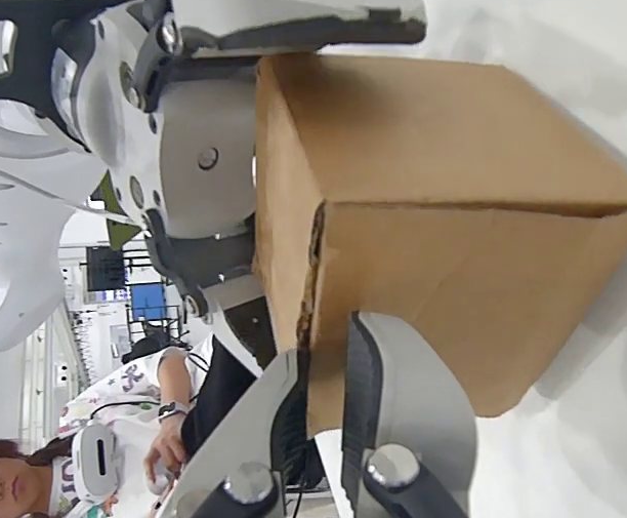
How much distance separates the camera from point 596,221?
Options: 8.5 inches | 1.3 inches | 2.4 inches | 4.5 inches
=> 4.5 inches
I want to know how far point 598,213 is from the camera.
Options: 4.5 inches | 6.3 inches
=> 4.5 inches
Depth-wise, the carton at 457,167 or point 138,429: which comes first?
Options: the carton at 457,167 | point 138,429
=> the carton at 457,167
how far is it the carton at 457,167 to point 138,429
Options: 162.3 inches | 39.7 inches | 80.3 inches
=> 39.7 inches
